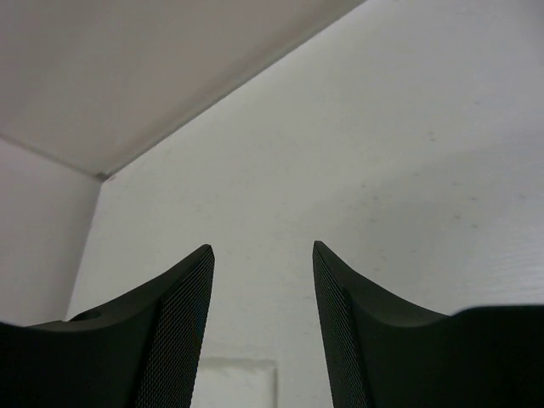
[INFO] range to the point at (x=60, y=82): 601 mm
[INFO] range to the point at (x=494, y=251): 240 mm
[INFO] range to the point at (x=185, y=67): 566 mm
